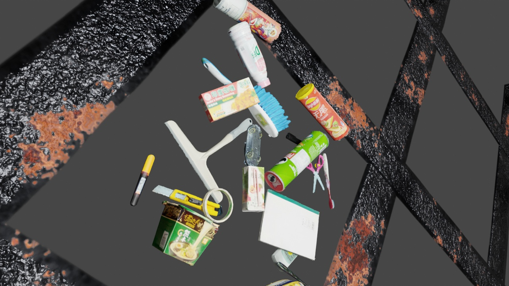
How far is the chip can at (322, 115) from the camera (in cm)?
123.0
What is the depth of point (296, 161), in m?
1.06
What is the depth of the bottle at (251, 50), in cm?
108.4
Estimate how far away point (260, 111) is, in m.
1.03
